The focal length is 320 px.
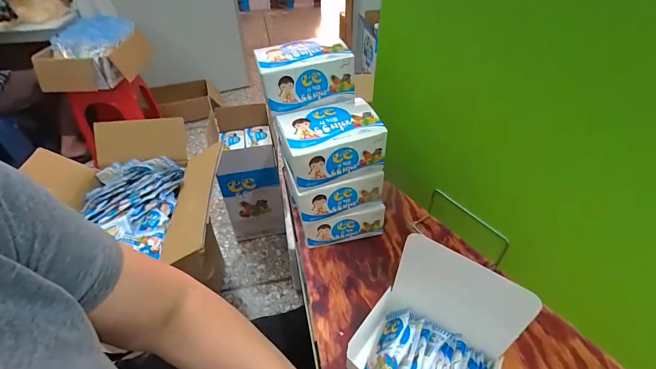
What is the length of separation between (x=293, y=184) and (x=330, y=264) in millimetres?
164

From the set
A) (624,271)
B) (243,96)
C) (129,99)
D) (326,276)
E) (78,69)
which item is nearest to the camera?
(326,276)

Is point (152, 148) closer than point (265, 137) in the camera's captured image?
Yes

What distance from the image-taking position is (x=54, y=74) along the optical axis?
4.552 ft

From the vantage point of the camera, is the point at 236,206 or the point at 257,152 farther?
the point at 236,206

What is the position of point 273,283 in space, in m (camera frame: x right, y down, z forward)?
(-0.203, 0.371, 1.188)

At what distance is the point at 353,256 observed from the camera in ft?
1.825

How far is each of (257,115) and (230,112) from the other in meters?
0.173

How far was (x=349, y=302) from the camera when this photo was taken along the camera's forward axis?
49.7 centimetres

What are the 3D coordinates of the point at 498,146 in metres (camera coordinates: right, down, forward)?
(0.310, -0.068, 0.575)

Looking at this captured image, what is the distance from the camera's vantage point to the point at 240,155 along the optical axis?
41.89 inches

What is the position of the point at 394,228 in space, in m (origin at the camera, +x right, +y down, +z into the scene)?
(0.125, 0.084, 0.599)

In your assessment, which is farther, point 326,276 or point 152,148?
point 152,148

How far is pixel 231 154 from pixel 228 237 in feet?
1.473

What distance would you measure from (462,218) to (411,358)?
0.890ft

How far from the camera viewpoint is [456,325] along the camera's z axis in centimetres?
39.4

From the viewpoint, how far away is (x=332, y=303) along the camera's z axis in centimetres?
49.8

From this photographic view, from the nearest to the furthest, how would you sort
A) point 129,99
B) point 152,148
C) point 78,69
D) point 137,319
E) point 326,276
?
1. point 137,319
2. point 326,276
3. point 152,148
4. point 78,69
5. point 129,99

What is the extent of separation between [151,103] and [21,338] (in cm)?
198.2

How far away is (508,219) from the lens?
717mm

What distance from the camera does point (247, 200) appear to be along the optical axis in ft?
3.913

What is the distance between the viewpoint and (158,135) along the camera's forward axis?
3.056 feet

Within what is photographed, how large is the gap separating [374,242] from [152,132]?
742 mm
